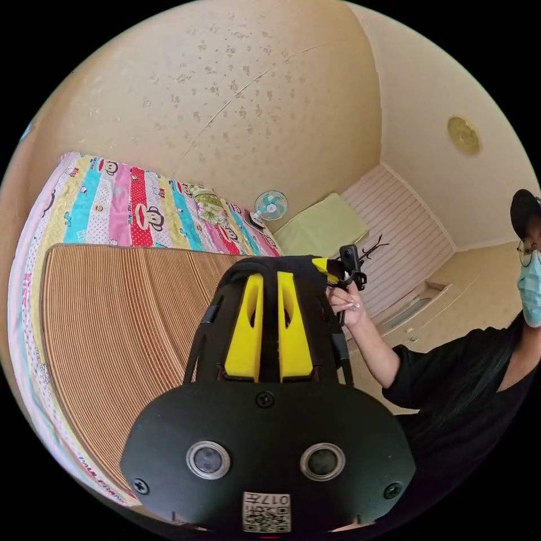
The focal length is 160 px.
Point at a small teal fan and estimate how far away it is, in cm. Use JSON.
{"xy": [269, 205], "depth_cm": 164.7}
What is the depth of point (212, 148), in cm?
99.5
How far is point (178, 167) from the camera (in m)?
0.975
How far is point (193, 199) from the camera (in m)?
1.121
